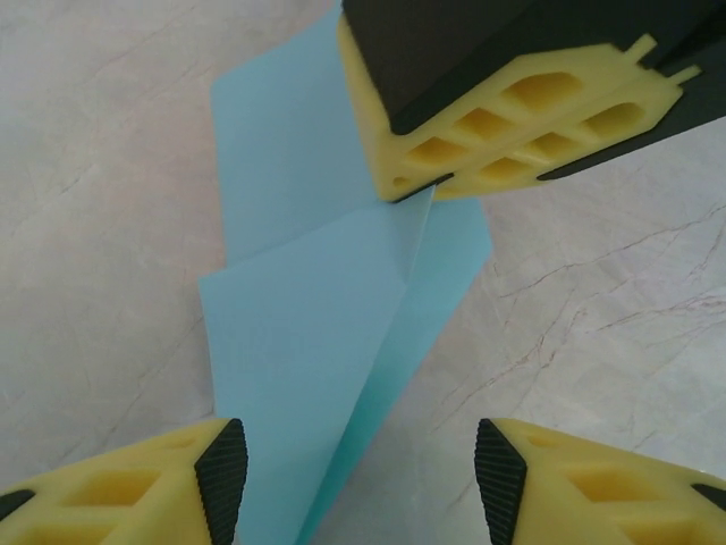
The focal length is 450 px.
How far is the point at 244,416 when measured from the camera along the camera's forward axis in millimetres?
139

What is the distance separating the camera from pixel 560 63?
62mm

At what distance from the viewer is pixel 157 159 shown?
0.584ft

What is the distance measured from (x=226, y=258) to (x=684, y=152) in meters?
0.184

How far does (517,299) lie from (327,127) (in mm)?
100

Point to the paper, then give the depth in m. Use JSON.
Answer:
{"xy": [318, 318], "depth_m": 0.140}

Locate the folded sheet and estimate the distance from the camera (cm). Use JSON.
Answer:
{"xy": [329, 341], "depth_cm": 13.8}

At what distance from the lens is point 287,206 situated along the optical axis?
6.60 inches

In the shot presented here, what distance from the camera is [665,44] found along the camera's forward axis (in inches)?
2.39

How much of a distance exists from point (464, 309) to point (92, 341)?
0.126 metres

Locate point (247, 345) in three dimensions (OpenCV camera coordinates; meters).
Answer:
(-0.036, 0.023, 0.146)

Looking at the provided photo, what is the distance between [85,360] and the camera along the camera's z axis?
0.480 feet

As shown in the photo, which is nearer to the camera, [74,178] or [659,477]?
[659,477]

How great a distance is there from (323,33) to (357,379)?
0.158m

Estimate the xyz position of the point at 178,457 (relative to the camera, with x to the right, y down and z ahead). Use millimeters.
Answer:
(-29, 30, 73)

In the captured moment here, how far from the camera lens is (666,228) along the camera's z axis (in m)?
0.163

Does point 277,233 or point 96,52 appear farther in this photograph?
point 96,52

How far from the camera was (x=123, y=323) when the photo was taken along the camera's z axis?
151 mm

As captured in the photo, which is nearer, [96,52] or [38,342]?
[38,342]

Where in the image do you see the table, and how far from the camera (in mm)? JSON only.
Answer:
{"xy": [102, 227], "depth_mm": 166}
